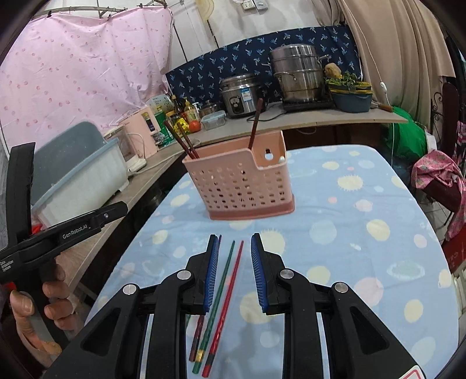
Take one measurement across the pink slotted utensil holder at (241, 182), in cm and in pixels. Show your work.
Real size ~ 15.9 cm
Edge pixels: (231, 140), (246, 219)
Size in the image = sqrt((246 - 231)**2 + (219 - 140)**2) = 80 px
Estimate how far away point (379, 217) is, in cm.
24.5
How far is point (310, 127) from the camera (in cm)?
75.0
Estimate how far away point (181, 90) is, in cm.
124.1
